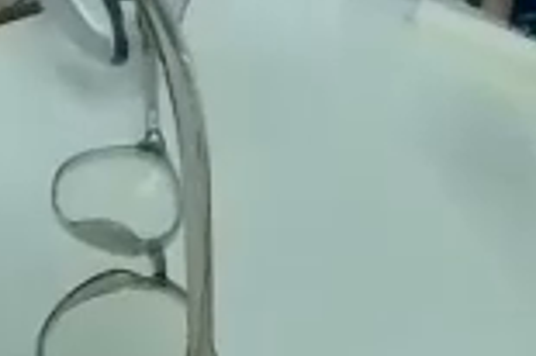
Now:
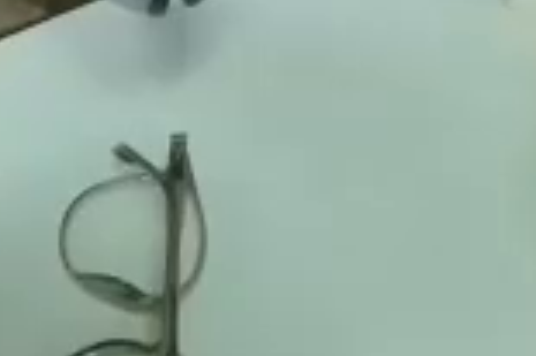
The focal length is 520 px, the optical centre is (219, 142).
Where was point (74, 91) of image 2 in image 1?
[49, 81]
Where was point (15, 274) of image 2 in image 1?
[18, 218]
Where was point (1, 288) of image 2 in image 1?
[7, 228]
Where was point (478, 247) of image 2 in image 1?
[402, 203]
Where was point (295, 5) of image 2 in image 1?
[232, 24]
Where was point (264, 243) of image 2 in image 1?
[228, 196]
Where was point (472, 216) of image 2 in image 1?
[394, 181]
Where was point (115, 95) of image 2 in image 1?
[87, 85]
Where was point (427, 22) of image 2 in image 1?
[344, 41]
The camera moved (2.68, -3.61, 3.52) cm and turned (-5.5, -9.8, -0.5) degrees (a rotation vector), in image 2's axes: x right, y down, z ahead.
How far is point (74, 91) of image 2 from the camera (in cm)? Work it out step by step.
Same point in image 1: (49, 81)
Lens distortion: small
Corrected for the turn = (49, 81) rotated by (5.5, 9.8, 0.5) degrees = (142, 32)
Parallax in x = 142 − 74 = 68 px
Pixels from centre = 142 − 219 = -77 px
Depth = (focal length × move right − pixels from centre × move ahead) / parallax = (520 × 2.68 − (-77) × 3.52) / 68 = (1393.6 − (-271.04)) / 68 = 1664.64 / 68 = 24.5 cm
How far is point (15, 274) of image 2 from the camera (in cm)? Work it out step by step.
Same point in image 1: (18, 218)
Lens distortion: too large to triangulate
Depth ≈ 17.0 cm
